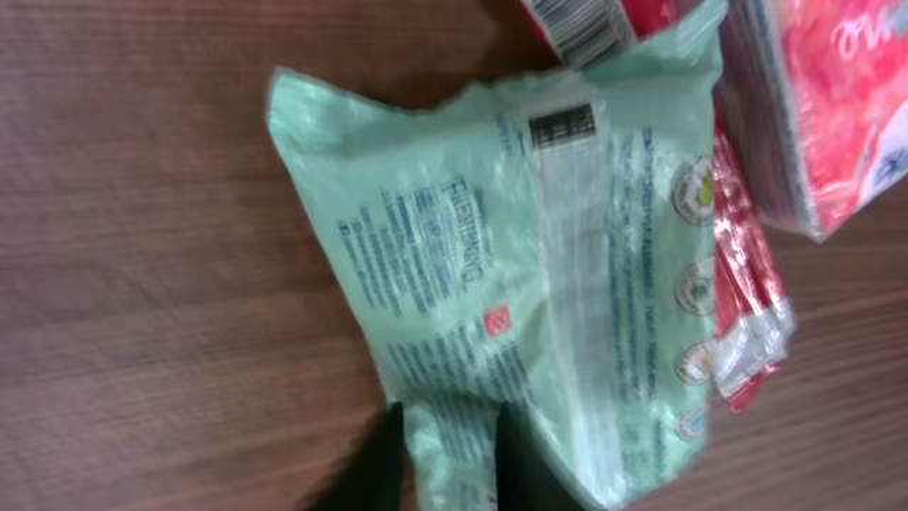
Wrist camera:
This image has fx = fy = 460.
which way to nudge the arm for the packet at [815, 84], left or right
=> right
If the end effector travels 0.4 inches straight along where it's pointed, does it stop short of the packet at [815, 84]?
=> Yep.
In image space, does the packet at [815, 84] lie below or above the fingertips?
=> Above.
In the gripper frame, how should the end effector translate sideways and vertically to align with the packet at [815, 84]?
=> 2.8 inches to the right, 2.5 inches up.
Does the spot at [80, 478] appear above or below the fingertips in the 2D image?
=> Below.
